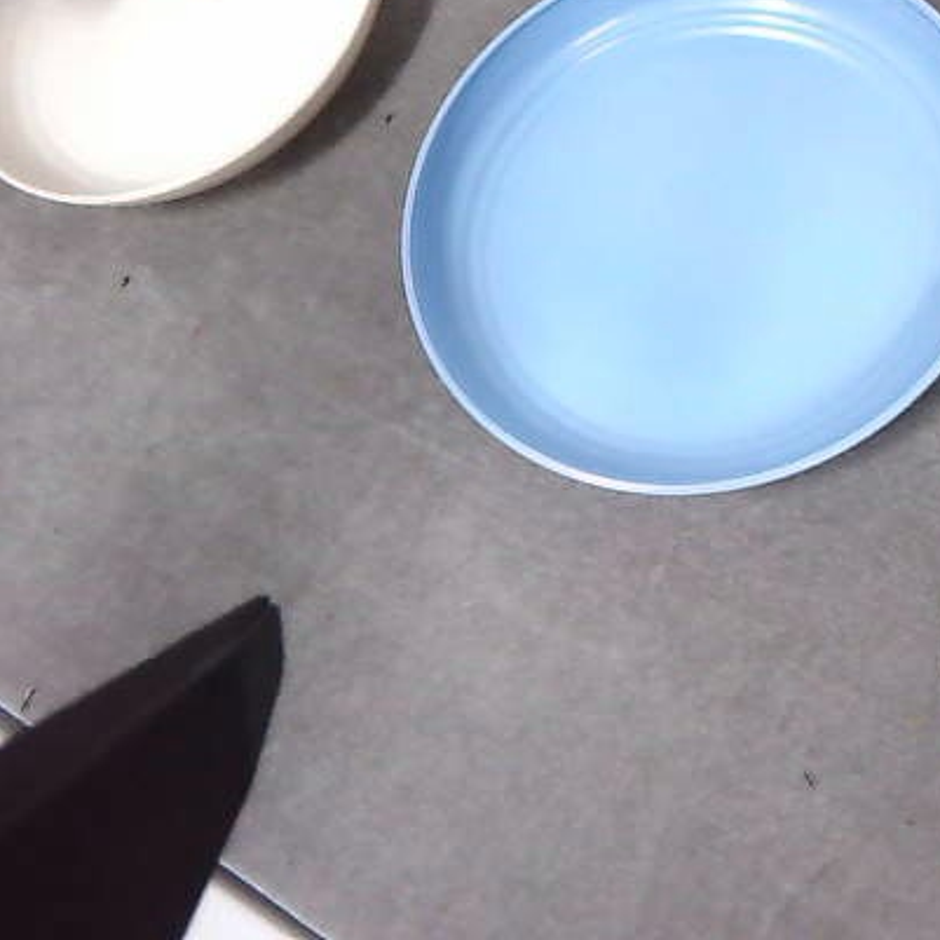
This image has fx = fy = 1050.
Relative to the hand, does the white plate at 125,78 fall on the left or right?
left
Is the blue plate at 709,212 right of the gripper or left of it?
Right, judging by the image.
What is the forward (approach-axis) distance from the jaw tips to the blue plate at 709,212 (centimetres)? A rough figure will do.
Approx. 25 cm.
